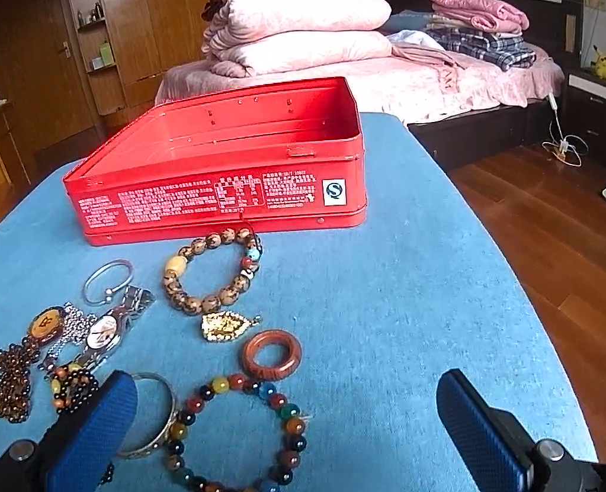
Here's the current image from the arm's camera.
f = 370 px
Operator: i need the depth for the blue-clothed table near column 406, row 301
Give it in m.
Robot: 0.196 m.
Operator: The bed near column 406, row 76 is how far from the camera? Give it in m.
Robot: It's about 1.111 m away.
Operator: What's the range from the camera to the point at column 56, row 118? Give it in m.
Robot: Roughly 2.970 m from the viewpoint.
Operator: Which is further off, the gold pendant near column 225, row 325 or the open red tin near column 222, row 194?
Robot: I think the open red tin.
